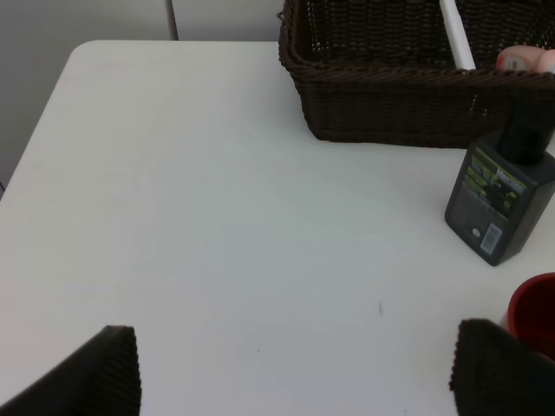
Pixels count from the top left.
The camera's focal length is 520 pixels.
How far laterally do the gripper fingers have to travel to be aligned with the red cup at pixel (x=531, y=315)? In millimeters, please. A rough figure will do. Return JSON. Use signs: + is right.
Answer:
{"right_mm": 162}
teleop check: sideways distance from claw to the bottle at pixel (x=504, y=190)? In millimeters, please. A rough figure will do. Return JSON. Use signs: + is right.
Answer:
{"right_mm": 158}
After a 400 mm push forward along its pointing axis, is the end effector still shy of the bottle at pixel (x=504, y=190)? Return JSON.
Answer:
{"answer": false}
